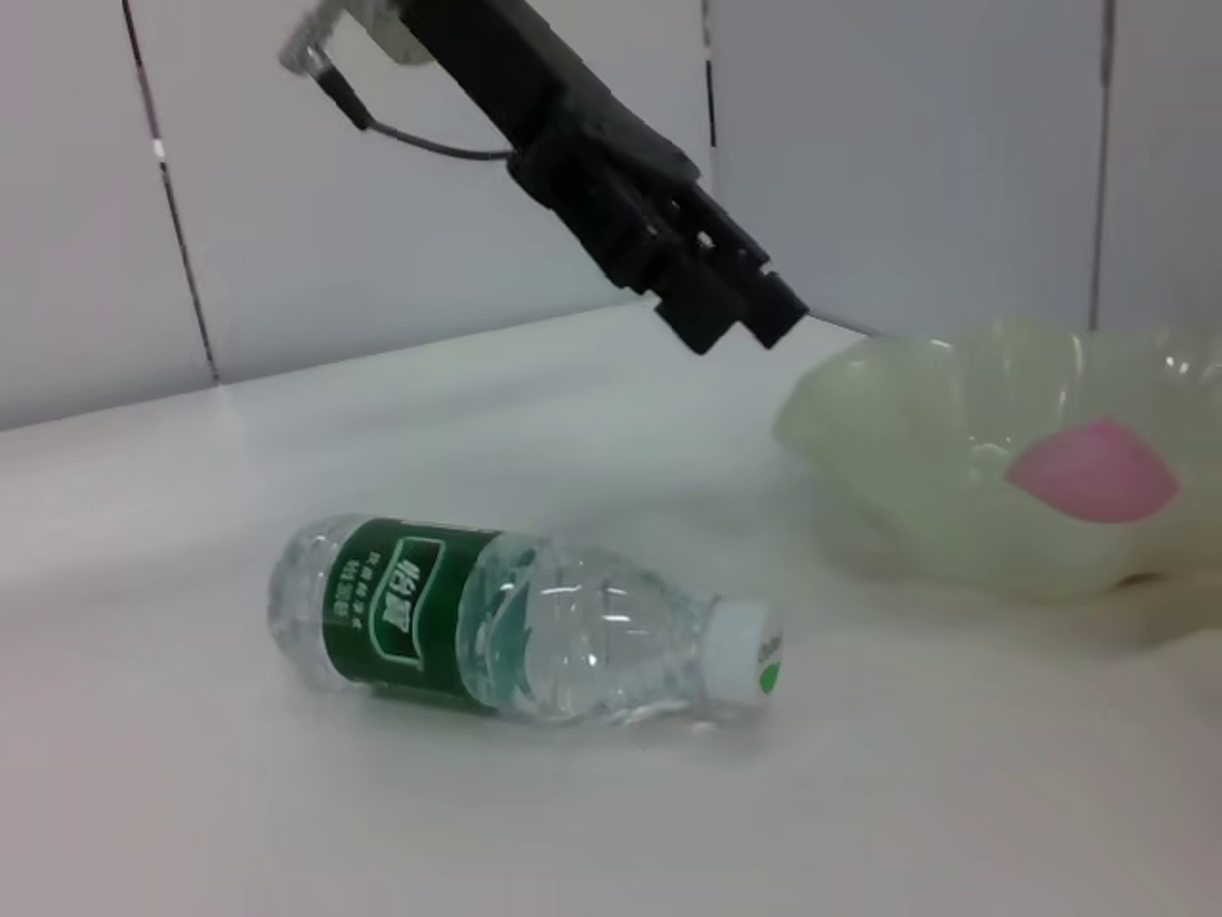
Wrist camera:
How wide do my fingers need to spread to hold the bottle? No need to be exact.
59 mm
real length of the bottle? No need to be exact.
180 mm
